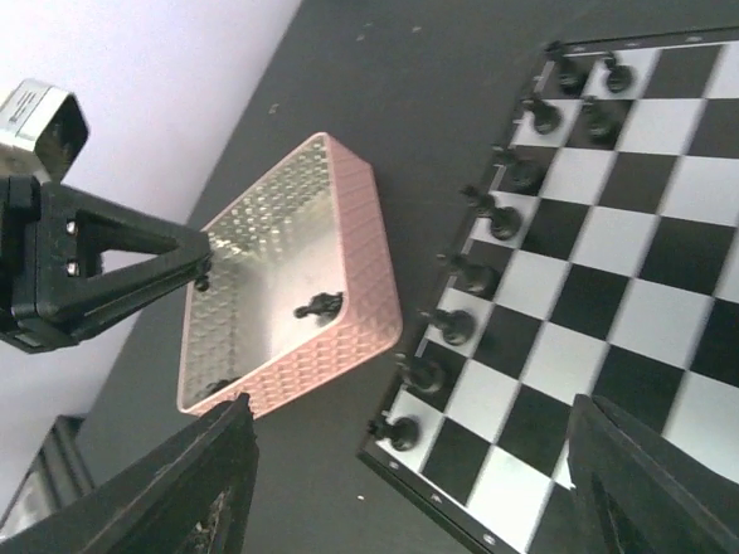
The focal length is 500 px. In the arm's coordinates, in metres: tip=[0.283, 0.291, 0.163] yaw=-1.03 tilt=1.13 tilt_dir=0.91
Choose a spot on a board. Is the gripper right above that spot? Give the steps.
Board: pixel (650, 290)
Where the gripper would land: (626, 488)
Gap right in the picture ≈ 0.027 m
Gap up in the picture ≈ 0.077 m
Picture right, in the arm's axes = (cos(yaw), sin(yaw)) = (cos(-1.03), sin(-1.03)) = (0.515, -0.857)
Picture up, in the arm's axes = (-sin(yaw), cos(yaw)) = (0.857, 0.515)
Move = gap right × picture right + gap up × picture up = 0.027 × (0.515, -0.857) + 0.077 × (0.857, 0.515) = (0.080, 0.017) m
Target = tip + move = (0.283, 0.291) + (0.080, 0.017) = (0.363, 0.308) m
Distance to move = √(0.080² + 0.017²) = 0.082 m
Lined up (within 0.02 m)? 0.082 ≥ 0.02, so no
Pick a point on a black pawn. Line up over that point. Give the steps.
Black pawn: pixel (620, 78)
Where the gripper would land: (626, 488)
Gap right in the picture ≈ 0.044 m
Gap up in the picture ≈ 0.192 m
Picture right, in the arm's axes = (cos(yaw), sin(yaw)) = (cos(-1.03), sin(-1.03)) = (0.515, -0.857)
Picture up, in the arm's axes = (-sin(yaw), cos(yaw)) = (0.857, 0.515)
Move = gap right × picture right + gap up × picture up = 0.044 × (0.515, -0.857) + 0.192 × (0.857, 0.515) = (0.187, 0.061) m
Target = tip + move = (0.283, 0.291) + (0.187, 0.061) = (0.470, 0.352) m
Distance to move = √(0.187² + 0.061²) = 0.197 m
Lined up already (within 0.02 m)? 0.197 ≥ 0.02, so no
